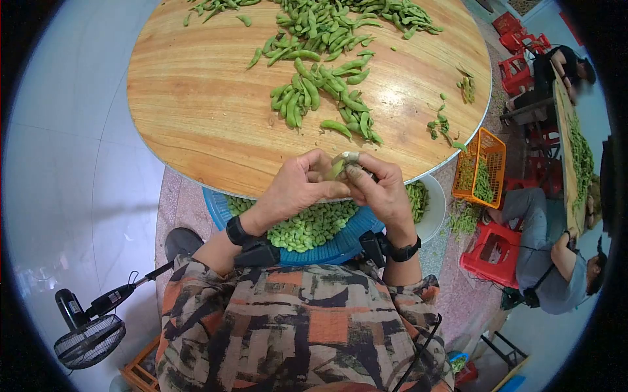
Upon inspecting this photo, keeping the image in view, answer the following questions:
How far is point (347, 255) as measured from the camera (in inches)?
14.31

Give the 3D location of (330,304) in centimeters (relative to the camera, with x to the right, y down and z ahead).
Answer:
(2.9, 16.9, 25.5)

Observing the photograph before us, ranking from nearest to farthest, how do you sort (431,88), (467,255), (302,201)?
(302,201) → (431,88) → (467,255)

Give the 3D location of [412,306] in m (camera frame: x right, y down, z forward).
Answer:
(0.169, 0.199, 0.261)

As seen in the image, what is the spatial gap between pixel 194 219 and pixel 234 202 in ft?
2.98

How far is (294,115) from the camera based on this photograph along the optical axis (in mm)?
323

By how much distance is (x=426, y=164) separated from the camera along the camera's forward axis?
0.33m

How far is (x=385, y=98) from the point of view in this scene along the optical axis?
0.33 meters

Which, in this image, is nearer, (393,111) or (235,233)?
(235,233)

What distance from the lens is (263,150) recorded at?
1.097ft

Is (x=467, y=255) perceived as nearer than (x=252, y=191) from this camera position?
No

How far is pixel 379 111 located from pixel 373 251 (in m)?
0.25

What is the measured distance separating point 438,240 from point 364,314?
3.795ft

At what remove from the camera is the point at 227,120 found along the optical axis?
33.5 centimetres

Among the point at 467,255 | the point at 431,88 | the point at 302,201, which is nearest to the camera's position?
the point at 302,201

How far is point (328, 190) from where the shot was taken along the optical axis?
255mm

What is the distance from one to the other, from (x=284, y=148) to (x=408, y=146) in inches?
8.85

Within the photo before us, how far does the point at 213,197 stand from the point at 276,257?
21.6cm

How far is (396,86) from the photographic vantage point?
32.8 centimetres

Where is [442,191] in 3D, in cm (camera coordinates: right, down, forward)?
(55.3, 1.6, 71.4)

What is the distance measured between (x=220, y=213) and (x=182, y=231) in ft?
3.50

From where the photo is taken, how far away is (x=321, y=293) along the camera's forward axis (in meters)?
0.27
